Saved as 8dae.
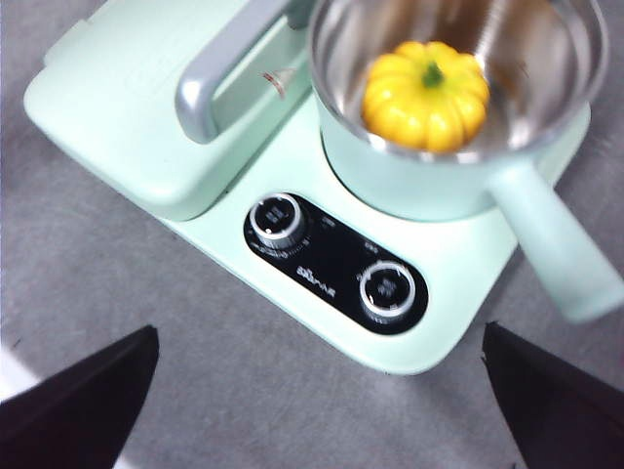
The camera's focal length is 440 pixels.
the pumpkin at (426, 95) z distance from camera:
26 cm
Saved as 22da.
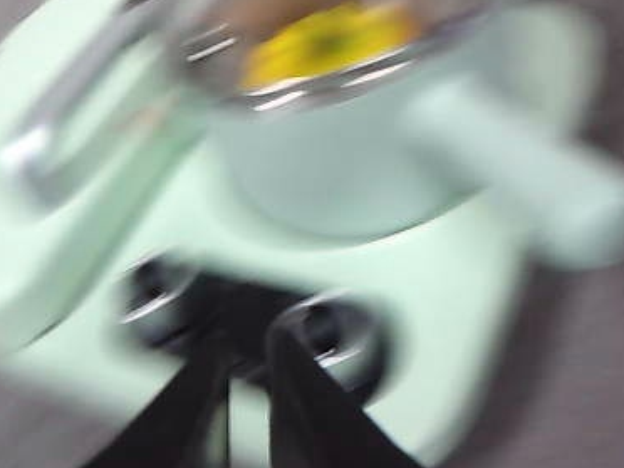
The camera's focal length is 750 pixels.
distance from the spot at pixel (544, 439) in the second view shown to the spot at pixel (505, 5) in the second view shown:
17 cm
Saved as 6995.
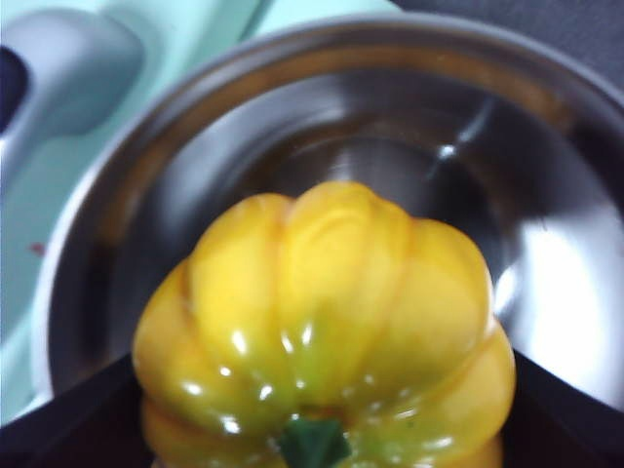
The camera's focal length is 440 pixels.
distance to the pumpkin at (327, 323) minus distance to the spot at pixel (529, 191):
-8 cm
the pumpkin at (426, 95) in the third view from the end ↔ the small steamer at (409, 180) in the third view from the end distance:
6 cm
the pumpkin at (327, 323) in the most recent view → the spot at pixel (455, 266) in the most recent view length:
3 cm
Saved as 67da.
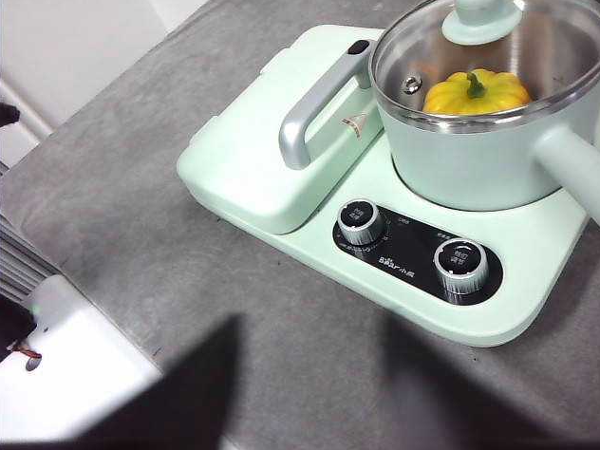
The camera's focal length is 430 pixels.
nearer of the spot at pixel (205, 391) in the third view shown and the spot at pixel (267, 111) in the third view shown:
The spot at pixel (205, 391) in the third view shown
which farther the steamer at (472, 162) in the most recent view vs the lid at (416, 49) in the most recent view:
The lid
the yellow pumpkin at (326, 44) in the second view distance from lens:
34 cm
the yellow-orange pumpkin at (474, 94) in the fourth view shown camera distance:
32 cm
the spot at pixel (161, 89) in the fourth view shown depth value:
74 cm
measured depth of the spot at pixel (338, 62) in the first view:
26 cm
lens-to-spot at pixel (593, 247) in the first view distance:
21 cm
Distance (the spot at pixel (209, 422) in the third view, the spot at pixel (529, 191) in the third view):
13 cm
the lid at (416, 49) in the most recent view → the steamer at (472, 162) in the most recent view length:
11 cm
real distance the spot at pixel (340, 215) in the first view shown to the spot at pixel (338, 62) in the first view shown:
10 cm
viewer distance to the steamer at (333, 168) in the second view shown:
30 cm
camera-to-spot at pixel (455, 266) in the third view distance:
8 cm
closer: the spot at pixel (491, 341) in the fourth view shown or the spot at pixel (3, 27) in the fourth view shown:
The spot at pixel (491, 341) in the fourth view shown
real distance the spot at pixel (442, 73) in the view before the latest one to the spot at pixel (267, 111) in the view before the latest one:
6 cm
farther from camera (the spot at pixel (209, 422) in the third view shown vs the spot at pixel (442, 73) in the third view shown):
The spot at pixel (442, 73) in the third view shown
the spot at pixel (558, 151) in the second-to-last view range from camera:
14 cm
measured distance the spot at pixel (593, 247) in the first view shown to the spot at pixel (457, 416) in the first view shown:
15 cm
